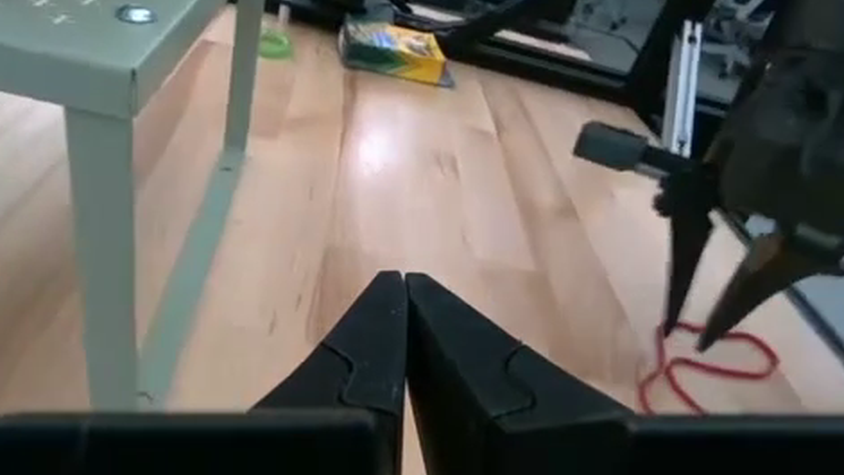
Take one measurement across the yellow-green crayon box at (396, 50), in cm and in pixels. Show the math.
Physical size ~ 10.4 cm
Opposite edges: (340, 39), (445, 61)
Size in pixels = sqrt((445 - 340)**2 + (61 - 39)**2) = 107 px
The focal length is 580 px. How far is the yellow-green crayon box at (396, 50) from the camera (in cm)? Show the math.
Depth = focal length * physical size / size in pixels = 580 * 10.4 / 107 = 56.4 cm
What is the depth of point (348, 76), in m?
0.54
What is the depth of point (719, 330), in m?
0.30
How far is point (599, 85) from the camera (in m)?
0.66
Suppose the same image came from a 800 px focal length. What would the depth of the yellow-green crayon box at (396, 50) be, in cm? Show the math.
Depth = focal length * physical size / size in pixels = 800 * 10.4 / 107 = 77.8 cm
